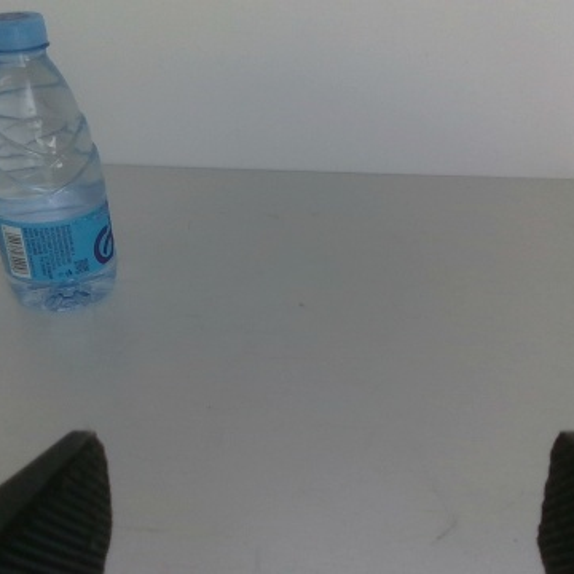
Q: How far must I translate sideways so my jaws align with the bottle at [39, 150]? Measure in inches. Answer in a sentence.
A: The lateral move that lines the hand up with the bottle at [39, 150] is 5.6 inches left.
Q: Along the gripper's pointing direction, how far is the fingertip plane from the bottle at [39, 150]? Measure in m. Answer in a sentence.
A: Along the gripper's pointing direction, the bottle at [39, 150] lies ahead of the fingertips by 0.287 meters.
